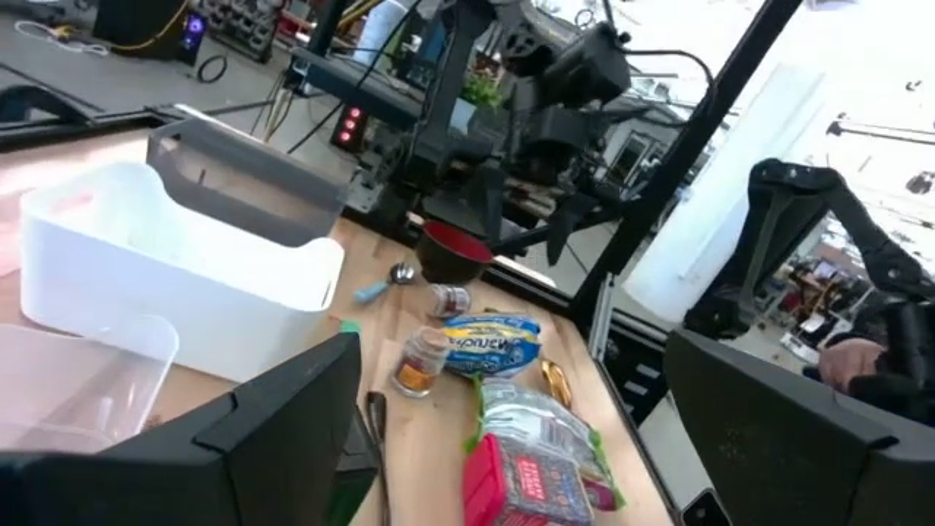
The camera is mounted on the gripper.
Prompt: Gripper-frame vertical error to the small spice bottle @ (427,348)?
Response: 15.7 centimetres down.

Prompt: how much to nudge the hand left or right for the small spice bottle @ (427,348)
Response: 5.1 centimetres to the left.

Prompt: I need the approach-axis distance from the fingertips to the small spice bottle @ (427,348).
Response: Approximately 27.6 centimetres.

